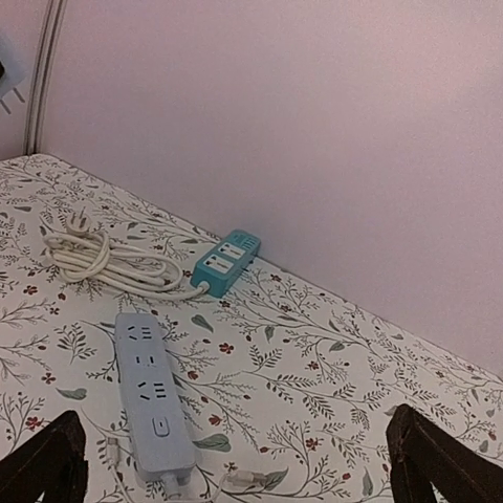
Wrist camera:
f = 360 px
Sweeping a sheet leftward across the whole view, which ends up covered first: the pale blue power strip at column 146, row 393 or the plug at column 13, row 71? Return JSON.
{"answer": "the pale blue power strip"}

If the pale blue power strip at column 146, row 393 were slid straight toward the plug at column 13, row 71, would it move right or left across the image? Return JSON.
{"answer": "left"}

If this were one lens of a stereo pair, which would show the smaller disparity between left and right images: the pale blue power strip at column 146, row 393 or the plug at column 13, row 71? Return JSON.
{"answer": "the pale blue power strip"}

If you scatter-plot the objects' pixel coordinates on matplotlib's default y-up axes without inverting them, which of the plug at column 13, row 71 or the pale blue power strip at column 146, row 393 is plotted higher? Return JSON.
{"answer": "the pale blue power strip"}

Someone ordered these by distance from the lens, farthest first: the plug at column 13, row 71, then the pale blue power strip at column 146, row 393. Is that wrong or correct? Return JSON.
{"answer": "wrong"}

